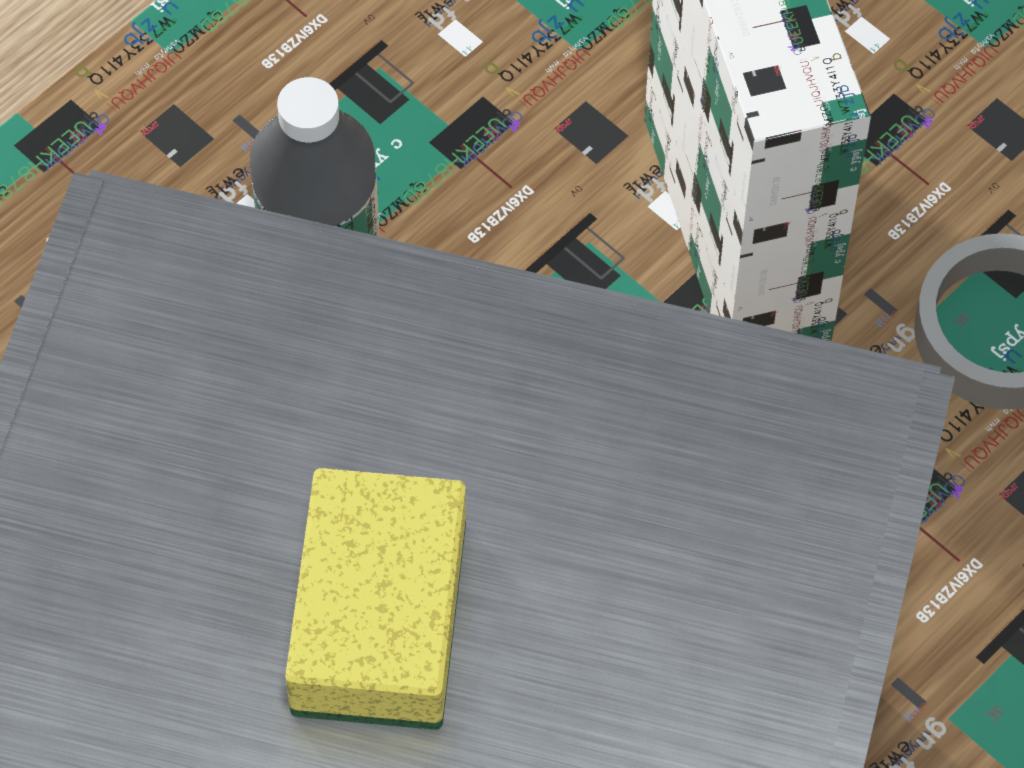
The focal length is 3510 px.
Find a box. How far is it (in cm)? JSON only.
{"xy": [759, 152], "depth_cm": 167.7}
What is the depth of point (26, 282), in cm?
188.2
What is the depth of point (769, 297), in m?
1.807
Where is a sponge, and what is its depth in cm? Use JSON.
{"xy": [377, 599], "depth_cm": 138.6}
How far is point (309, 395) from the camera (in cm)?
147.2
